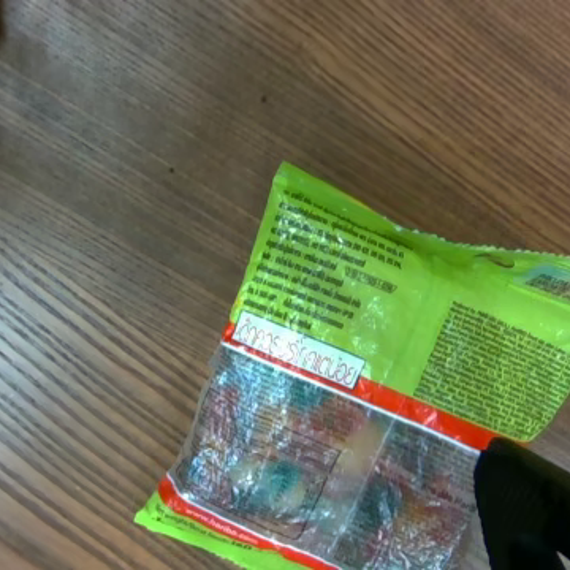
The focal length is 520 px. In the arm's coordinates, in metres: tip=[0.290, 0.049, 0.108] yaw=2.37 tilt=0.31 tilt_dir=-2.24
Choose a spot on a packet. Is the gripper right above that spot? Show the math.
Packet: pixel (409, 341)
Spot straight below the gripper: (230, 334)
Offset right in the picture ≈ 0.066 m
Offset up in the picture ≈ 0.001 m
Picture right, in the arm's axes = (cos(yaw), sin(yaw)) = (cos(2.37), sin(2.37)) = (-0.717, 0.697)
Picture up, in the arm's axes = (-sin(yaw), cos(yaw)) = (-0.697, -0.717)
Move = offset right * picture right + offset up * picture up = 0.066 * (-0.717, 0.697) + 0.001 * (-0.697, -0.717) = (-0.048, 0.045) m
New position = tip + move = (0.290, 0.049) + (-0.048, 0.045) = (0.242, 0.094) m
Length of the move = sqrt((-0.048)^2 + 0.045^2) = 0.066 m
Lined up (within 0.02 m)? 0.066 >= 0.02, so no
